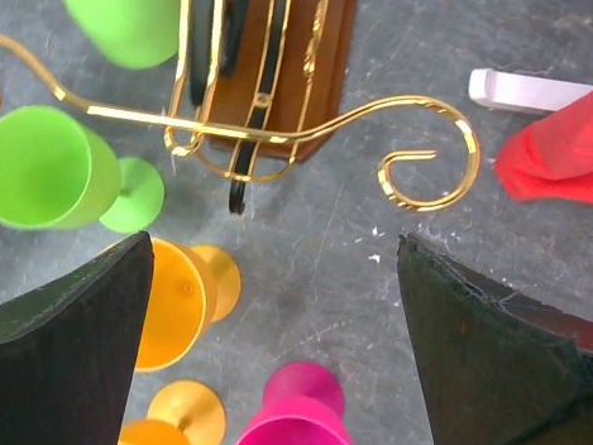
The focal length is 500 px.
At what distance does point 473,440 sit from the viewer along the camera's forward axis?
97 mm

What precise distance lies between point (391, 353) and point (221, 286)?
0.168 metres

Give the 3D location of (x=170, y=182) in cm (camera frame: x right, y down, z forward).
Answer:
(-12.5, -4.0, 48.3)

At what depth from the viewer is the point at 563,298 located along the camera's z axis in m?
0.459

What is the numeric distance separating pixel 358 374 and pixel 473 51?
1.074 ft

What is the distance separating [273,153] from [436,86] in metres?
0.171

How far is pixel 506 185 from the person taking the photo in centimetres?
45.5

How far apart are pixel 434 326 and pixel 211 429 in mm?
398

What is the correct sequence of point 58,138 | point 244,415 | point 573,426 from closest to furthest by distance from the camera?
point 573,426 < point 58,138 < point 244,415

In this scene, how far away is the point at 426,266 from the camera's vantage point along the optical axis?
0.123 meters

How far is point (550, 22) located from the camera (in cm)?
47.3

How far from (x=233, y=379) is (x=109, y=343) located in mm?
378

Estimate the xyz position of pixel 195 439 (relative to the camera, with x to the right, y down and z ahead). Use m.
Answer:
(-0.093, 0.198, 0.458)

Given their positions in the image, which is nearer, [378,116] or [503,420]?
[503,420]

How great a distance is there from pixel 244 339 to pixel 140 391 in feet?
0.365

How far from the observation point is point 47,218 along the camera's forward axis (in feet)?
1.162

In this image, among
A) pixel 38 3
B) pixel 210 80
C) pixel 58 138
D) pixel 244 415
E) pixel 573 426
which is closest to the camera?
pixel 573 426

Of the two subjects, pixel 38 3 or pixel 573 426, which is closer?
pixel 573 426

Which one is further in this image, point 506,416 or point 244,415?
point 244,415

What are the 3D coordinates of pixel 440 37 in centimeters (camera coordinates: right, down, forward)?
(14.1, -18.2, 47.7)

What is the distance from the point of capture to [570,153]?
1.092 feet

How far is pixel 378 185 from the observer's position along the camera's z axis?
0.473 m

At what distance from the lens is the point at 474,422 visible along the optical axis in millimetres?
96
